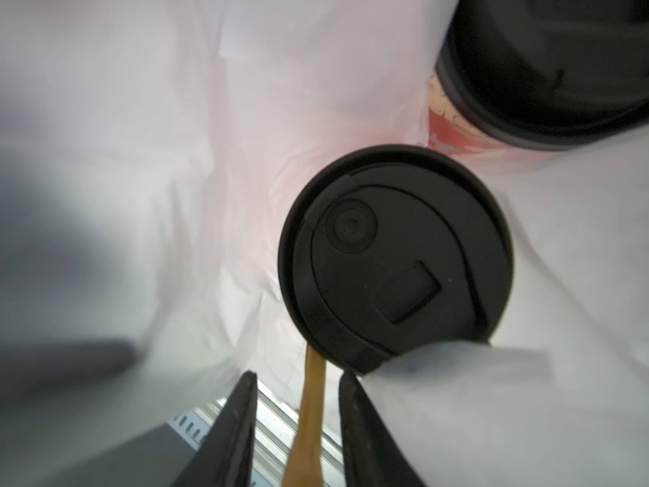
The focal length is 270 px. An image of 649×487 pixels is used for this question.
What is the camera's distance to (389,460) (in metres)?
0.063

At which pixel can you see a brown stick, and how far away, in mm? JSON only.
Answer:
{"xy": [309, 421], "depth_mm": 98}

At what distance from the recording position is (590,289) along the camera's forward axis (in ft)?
0.873

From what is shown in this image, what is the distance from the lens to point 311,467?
0.286 feet

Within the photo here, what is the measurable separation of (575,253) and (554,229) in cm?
2.6

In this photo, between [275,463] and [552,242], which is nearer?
[552,242]

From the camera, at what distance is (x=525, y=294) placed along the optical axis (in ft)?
0.892

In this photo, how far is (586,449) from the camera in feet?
0.907

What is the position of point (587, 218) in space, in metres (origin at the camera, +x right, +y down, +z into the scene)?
(0.222, -0.020, 0.258)

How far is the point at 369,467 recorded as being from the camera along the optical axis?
0.207 ft

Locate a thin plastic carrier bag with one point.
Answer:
(168,126)

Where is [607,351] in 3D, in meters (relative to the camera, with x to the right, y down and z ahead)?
(0.247, 0.088, 0.273)

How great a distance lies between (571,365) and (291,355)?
0.859ft

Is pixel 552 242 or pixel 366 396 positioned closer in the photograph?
pixel 366 396

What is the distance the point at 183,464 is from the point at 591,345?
445 millimetres

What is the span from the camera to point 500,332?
0.279 meters

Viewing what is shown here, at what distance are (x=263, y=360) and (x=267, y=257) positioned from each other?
0.361 feet

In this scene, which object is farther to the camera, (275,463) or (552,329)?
(275,463)

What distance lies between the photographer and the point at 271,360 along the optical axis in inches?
11.95
